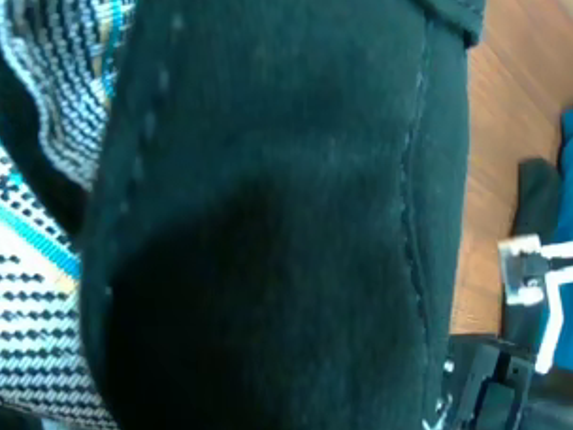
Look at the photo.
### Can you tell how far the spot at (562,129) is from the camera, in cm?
69.9

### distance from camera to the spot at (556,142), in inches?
27.1

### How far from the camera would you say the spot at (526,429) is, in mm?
314

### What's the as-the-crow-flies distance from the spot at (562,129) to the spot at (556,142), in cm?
2.2

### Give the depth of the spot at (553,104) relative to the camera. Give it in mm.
680

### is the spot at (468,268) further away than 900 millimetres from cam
nope

